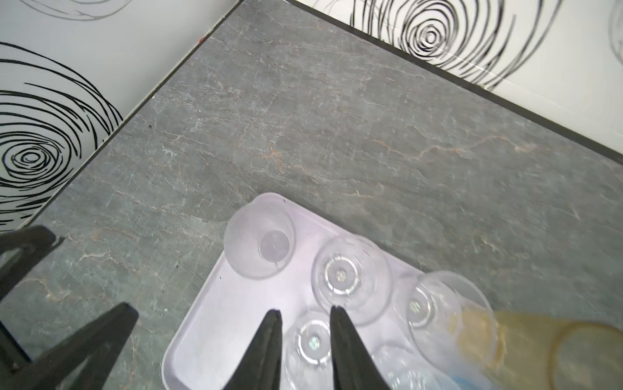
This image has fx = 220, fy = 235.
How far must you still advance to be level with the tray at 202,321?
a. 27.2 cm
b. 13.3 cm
b
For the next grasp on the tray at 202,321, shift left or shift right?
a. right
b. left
b
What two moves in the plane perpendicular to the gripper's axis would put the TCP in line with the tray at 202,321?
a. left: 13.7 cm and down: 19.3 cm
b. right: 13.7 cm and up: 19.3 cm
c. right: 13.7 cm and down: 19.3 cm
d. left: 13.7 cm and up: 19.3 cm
a
